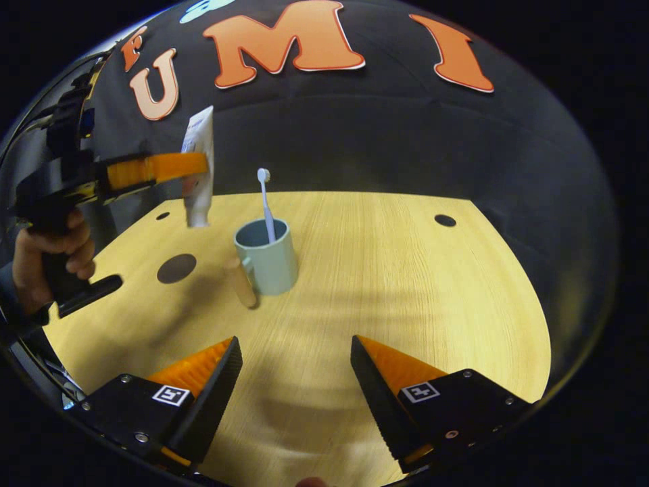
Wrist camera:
Q1. Tell me if the spot at pixel (253, 256) is beyond 47 centimetres from the camera. Yes or no?
A1. No.

Q2. How far back from the lens is the spot at pixel (397, 256) (cm)? Digits only.
A2. 35.9

Q3. Tell me the depth offset from the spot at pixel (284, 333) to the spot at pixel (293, 97). Measure in cm. Digits only.
A3. 18.2

